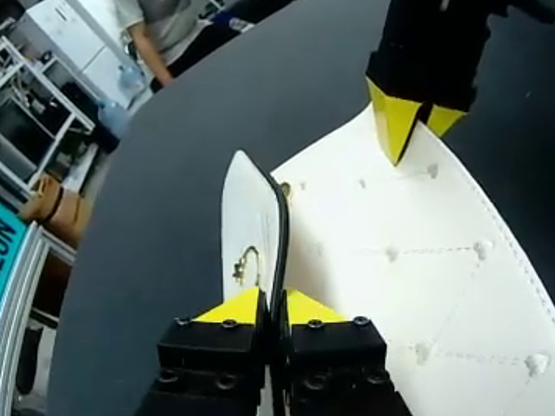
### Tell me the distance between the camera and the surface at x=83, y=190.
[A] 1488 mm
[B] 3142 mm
[B] 3142 mm

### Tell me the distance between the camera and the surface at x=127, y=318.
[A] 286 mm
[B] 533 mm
[A] 286 mm

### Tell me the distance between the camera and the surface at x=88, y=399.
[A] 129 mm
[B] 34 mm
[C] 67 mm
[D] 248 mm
[D] 248 mm

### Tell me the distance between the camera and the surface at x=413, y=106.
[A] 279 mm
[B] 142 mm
[B] 142 mm

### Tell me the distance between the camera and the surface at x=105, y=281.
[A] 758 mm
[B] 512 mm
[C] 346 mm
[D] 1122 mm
[C] 346 mm

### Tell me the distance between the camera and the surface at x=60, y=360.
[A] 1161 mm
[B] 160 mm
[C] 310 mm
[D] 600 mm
[C] 310 mm

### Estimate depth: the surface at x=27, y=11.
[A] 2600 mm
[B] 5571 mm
[A] 2600 mm

